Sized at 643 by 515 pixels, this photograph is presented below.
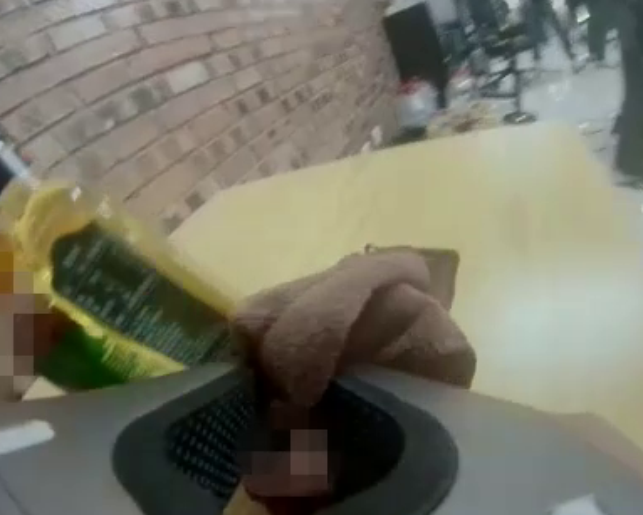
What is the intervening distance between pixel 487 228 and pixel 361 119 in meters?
1.248

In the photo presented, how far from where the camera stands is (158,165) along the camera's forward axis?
41.6 cm

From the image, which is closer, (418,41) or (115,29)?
(115,29)

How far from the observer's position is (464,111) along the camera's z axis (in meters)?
1.397

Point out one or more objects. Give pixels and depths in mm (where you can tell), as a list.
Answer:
- brown cloth [351,316]: 92 mm
- bottle [115,289]
- pale yellow tabletop [511,232]: 155 mm

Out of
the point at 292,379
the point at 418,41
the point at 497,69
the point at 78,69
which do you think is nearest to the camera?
the point at 292,379

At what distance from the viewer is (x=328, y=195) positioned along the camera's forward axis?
0.978 ft

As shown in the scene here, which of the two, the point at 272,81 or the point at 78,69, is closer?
the point at 78,69

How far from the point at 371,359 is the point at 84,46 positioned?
620mm

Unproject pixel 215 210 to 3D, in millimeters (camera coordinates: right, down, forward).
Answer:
(-195, -86, 438)

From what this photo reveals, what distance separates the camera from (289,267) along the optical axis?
0.229 metres

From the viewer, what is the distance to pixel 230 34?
508 millimetres

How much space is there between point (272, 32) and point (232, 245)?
79.3 centimetres

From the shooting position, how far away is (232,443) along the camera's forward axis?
78mm

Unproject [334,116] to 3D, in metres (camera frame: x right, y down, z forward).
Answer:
(0.067, -0.590, 0.976)

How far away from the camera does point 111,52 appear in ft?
0.951

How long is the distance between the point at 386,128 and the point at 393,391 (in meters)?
1.758

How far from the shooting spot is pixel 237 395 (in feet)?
0.266
